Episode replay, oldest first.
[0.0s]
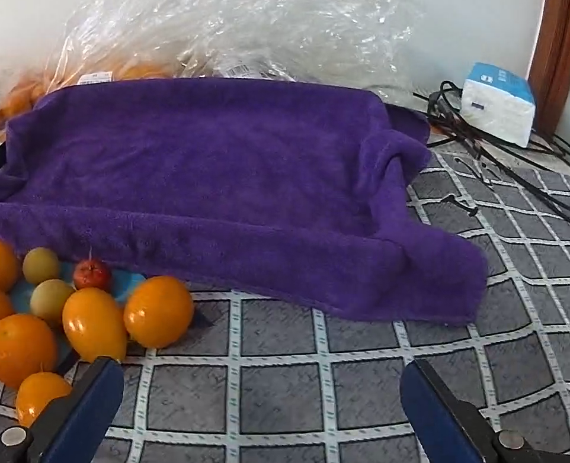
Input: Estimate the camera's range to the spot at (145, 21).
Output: Around 37.3 centimetres.
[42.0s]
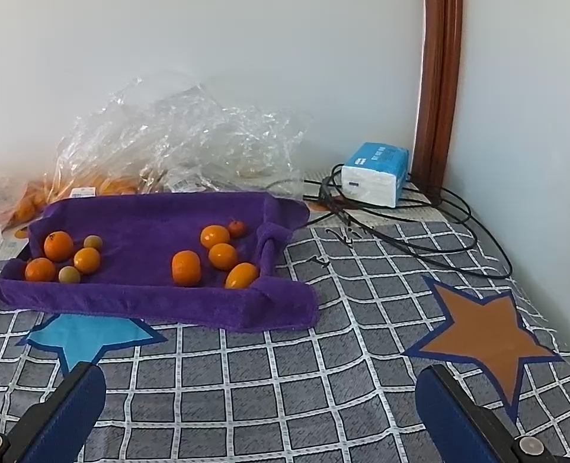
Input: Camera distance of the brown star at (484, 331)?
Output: Around 33.5 centimetres.
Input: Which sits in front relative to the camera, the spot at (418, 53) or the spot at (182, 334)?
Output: The spot at (182, 334).
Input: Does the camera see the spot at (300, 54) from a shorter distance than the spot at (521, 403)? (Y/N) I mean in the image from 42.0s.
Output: N.
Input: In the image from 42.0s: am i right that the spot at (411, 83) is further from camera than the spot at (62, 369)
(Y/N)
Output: Y.
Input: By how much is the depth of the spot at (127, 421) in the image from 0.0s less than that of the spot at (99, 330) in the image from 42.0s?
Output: 20.0 centimetres.
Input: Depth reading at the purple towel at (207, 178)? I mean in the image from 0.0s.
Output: Around 25.9 centimetres.
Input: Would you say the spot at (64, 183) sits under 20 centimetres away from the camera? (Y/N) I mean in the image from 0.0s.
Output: N.
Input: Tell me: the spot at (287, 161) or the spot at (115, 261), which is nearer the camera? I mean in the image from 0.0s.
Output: The spot at (115, 261).
